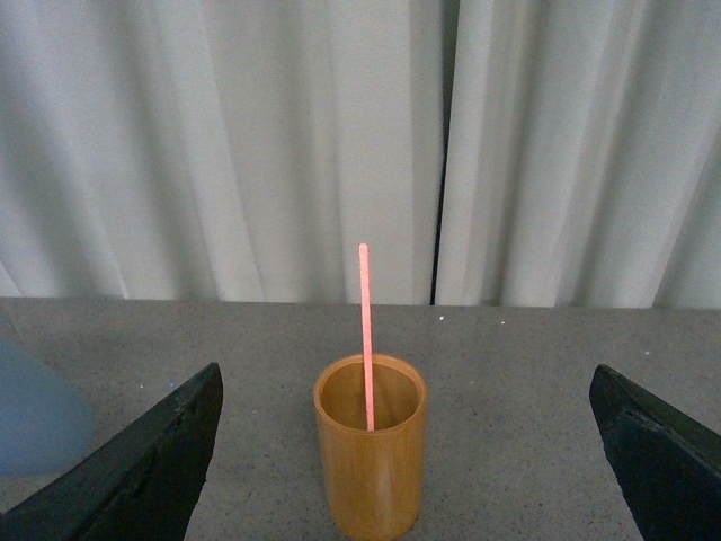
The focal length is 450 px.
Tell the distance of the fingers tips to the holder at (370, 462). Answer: 22.4 centimeters
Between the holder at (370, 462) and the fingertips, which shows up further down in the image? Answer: the holder at (370, 462)
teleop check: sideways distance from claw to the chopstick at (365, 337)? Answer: 0.6 centimeters left
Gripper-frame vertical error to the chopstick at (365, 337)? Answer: 14.5 centimeters down
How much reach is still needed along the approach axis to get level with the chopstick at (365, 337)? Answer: 20.2 centimeters
